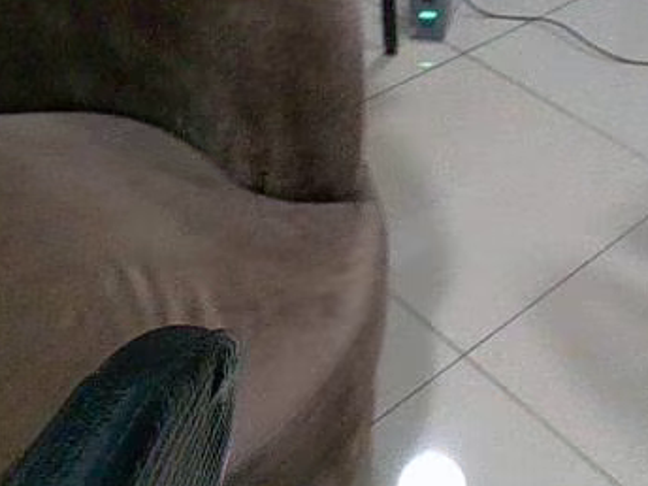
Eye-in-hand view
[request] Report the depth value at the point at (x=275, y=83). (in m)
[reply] 0.629 m
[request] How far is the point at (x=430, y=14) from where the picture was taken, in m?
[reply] 1.531 m
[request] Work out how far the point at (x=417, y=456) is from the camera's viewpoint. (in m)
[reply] 0.905 m
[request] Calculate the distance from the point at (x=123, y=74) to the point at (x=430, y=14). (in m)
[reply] 0.895 m
